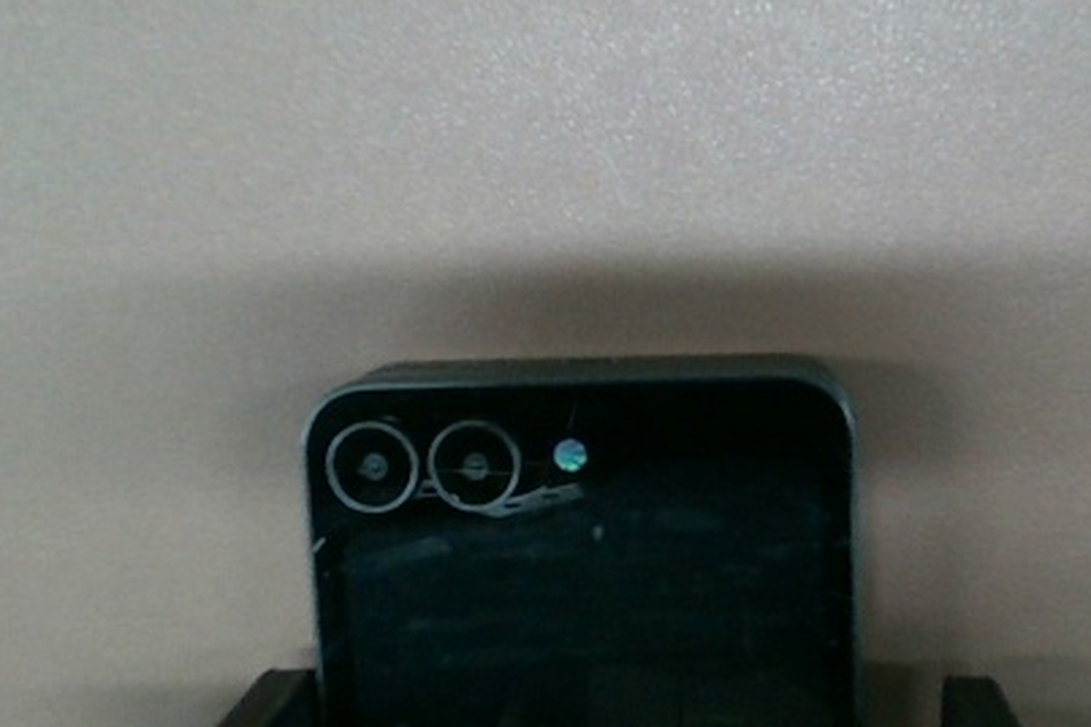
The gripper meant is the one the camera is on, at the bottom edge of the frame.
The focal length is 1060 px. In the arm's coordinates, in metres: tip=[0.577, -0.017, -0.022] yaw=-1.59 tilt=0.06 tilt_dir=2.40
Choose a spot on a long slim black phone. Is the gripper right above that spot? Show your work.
Long slim black phone: pixel (587, 573)
Where the gripper would land: (634, 699)
Error right in the picture: about -0.002 m
Error up in the picture: about 0.033 m
Picture right, in the arm's axes = (cos(yaw), sin(yaw)) = (cos(-1.59), sin(-1.59)) = (-0.019, -1.000)
Picture up, in the arm's axes = (-sin(yaw), cos(yaw)) = (1.000, -0.019)
Move = error right * picture right + error up * picture up = -0.002 * (-0.019, -1.000) + 0.033 * (1.000, -0.019) = (0.033, 0.001) m
Goal = tip + move = (0.577, -0.017) + (0.033, 0.001) = (0.610, -0.016) m
Length of the move = sqrt(0.033^2 + 0.001^2) = 0.033 m
Lined up (within 0.02 m)? 0.033 >= 0.02, so no
